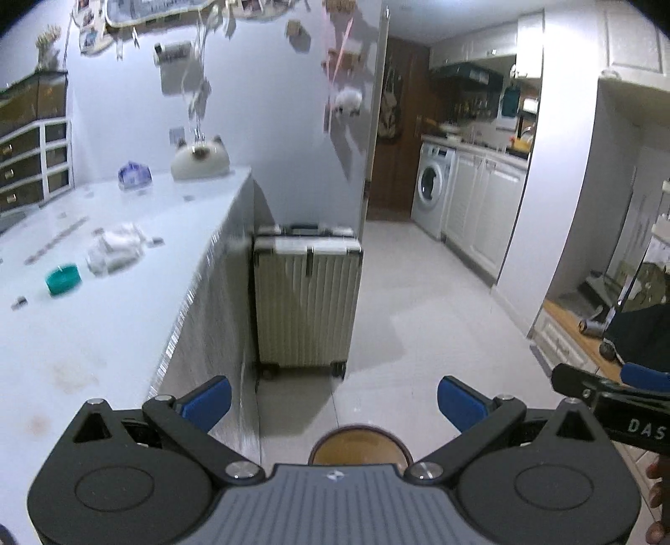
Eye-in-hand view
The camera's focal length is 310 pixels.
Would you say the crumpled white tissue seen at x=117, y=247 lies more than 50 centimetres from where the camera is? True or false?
false

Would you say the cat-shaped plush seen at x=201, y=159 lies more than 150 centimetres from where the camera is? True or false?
false

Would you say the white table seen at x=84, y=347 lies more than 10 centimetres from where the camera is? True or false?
true

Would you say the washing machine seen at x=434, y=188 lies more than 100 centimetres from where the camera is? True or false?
true

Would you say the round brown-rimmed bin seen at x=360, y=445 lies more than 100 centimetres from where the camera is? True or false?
false

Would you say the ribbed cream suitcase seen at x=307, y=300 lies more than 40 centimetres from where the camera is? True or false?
true

